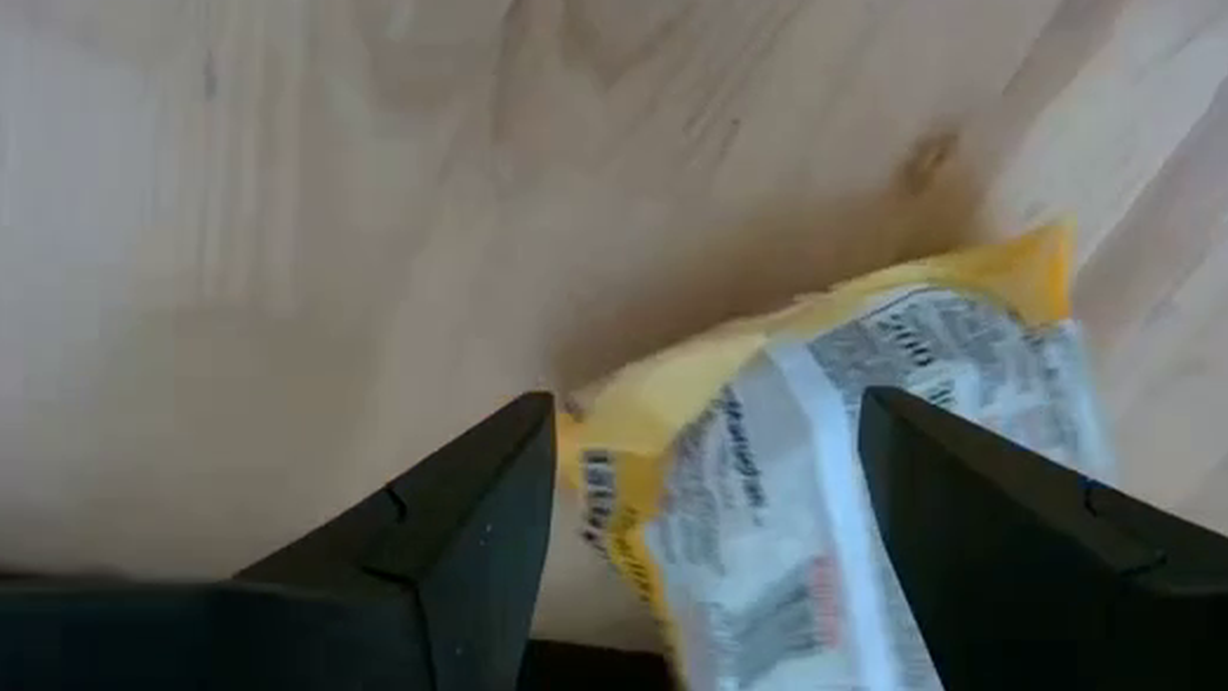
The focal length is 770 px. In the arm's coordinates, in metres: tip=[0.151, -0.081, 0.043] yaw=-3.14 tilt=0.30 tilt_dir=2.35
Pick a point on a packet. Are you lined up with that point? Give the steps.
Packet: pixel (706, 440)
Spot straight below the gripper: (631, 248)
Gap right in the image ≈ 0.009 m
Gap up in the image ≈ -0.028 m
Image right, in the arm's axes = (cos(yaw), sin(yaw)) = (cos(-3.14), sin(-3.14)) = (-1.000, -0.002)
Image up, in the arm's axes = (-sin(yaw), cos(yaw)) = (0.002, -1.000)
Move = gap right × image right + gap up × image up = 0.009 × (-1.000, -0.002) + (-0.028) × (0.002, -1.000) = (-0.009, 0.028) m
Goal = tip + move = (0.151, -0.081) + (-0.009, 0.028) = (0.142, -0.053) m
Distance to move = √((-0.009)² + 0.028²) = 0.029 m
Lined up (within 0.02 m)? 0.029 ≥ 0.02, so no
